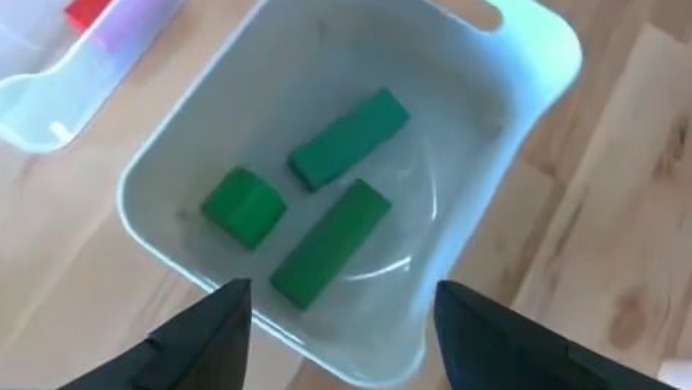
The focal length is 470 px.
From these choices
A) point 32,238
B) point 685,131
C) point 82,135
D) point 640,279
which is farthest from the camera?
point 685,131

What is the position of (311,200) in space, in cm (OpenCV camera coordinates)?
(-2.0, 0.3, 27.0)

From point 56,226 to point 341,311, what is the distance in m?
0.16

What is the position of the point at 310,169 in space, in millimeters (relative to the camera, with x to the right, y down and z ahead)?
(-21, -14, 263)

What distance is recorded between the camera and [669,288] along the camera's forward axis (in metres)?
0.29

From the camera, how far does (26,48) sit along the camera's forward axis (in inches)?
10.49

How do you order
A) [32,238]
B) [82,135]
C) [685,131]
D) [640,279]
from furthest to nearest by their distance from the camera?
[685,131] → [640,279] → [82,135] → [32,238]

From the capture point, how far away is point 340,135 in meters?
0.27

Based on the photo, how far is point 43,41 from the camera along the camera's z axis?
0.27 metres

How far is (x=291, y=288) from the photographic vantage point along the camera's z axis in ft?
0.80

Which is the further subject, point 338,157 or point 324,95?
point 324,95

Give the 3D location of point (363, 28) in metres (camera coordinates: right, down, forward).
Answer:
(0.010, -0.106, 0.305)

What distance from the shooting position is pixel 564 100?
1.055ft

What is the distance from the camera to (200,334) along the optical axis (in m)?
0.07

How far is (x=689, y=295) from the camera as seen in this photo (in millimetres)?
295

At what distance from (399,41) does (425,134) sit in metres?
0.06

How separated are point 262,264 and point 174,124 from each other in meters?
0.10

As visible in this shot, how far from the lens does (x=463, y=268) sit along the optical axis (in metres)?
0.28

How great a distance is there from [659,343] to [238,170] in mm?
265

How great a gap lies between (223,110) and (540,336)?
7.75 inches

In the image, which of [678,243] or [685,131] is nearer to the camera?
[678,243]

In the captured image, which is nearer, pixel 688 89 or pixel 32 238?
pixel 32 238

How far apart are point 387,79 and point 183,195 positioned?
0.14 metres
